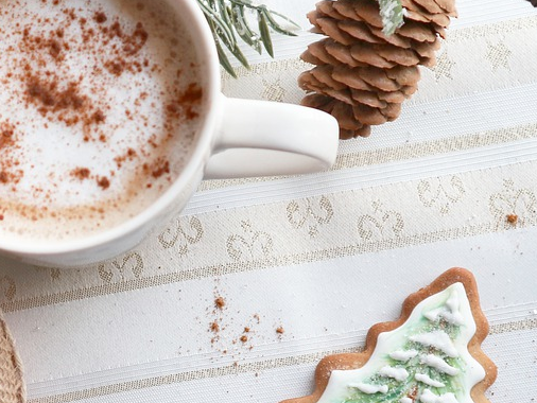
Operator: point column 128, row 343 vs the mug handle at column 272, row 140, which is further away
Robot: Point column 128, row 343.
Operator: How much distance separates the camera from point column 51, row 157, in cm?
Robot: About 29.1cm.
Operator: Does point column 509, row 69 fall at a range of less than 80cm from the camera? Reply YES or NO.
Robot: YES.
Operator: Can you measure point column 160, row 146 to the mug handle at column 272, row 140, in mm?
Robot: About 28mm.
